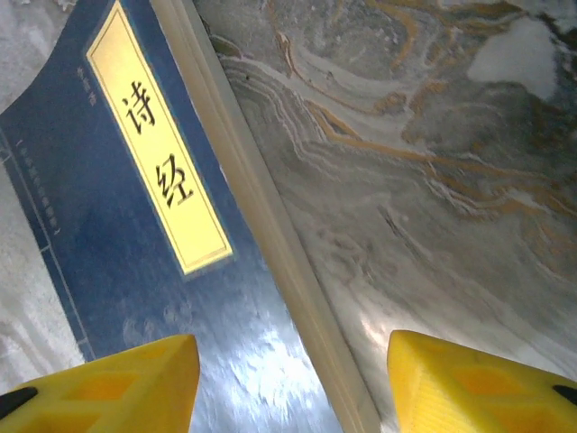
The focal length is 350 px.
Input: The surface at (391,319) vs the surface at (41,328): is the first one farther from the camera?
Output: no
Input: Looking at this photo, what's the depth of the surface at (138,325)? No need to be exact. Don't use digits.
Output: fifteen centimetres
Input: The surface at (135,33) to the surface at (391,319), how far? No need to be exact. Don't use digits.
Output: thirteen centimetres
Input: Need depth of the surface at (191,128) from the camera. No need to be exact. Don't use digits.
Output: eleven centimetres
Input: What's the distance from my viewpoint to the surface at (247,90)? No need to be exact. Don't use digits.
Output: thirteen centimetres
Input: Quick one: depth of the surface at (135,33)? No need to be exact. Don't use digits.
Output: eleven centimetres
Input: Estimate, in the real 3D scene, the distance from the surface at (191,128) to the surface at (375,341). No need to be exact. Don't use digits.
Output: nine centimetres
